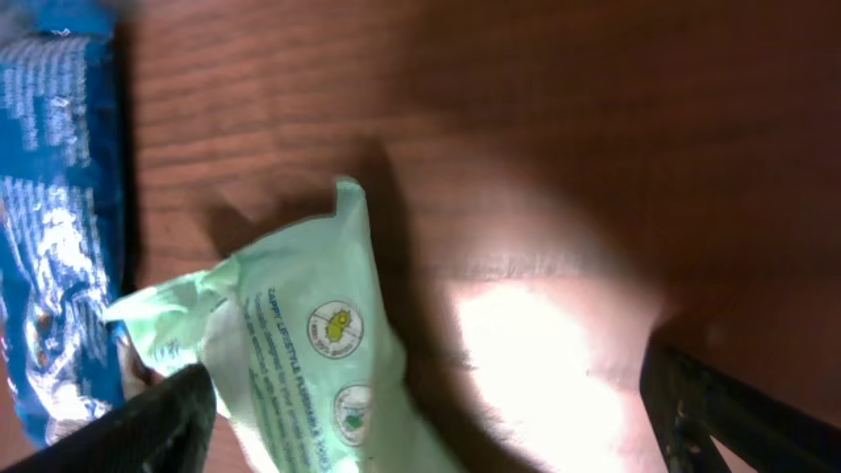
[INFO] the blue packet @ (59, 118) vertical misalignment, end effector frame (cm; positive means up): 5.1
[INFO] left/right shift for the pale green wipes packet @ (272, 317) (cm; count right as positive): -3.2
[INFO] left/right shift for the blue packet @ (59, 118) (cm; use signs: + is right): -10.4
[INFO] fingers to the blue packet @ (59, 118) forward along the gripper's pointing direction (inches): 2.1
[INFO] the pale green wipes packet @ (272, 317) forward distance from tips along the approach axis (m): 0.006
